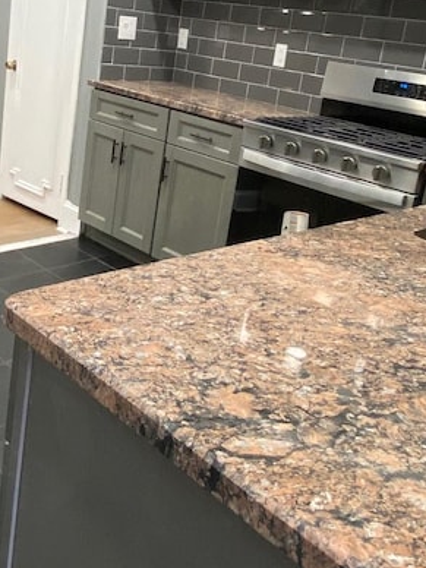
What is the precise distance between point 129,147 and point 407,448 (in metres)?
2.75

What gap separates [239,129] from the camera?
275cm

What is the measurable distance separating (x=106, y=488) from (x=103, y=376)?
0.15 m

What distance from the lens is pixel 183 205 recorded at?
3.07 meters

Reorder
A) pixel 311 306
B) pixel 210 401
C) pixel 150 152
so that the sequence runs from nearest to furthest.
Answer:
pixel 210 401
pixel 311 306
pixel 150 152

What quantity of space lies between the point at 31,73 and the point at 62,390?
340 cm

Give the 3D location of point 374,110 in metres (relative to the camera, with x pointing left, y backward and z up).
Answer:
(-0.72, -2.90, 0.79)

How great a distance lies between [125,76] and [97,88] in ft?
0.88

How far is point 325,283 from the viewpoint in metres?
1.07

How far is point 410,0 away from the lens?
2.78 metres

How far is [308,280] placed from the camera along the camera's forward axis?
1.07 metres

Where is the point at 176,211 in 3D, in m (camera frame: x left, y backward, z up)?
(0.18, -3.11, 0.36)

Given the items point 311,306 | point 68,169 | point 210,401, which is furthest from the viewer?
point 68,169

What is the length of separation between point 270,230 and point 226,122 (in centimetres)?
51

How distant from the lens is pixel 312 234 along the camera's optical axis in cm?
131

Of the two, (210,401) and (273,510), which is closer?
(273,510)

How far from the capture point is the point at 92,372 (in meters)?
0.72

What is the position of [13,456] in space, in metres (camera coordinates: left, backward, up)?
(0.27, -0.90, -0.23)

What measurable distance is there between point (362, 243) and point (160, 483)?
0.73 metres

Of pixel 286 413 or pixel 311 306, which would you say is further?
pixel 311 306

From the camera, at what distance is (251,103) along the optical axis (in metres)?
3.27

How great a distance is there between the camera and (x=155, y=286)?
97 cm

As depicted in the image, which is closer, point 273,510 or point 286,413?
point 273,510
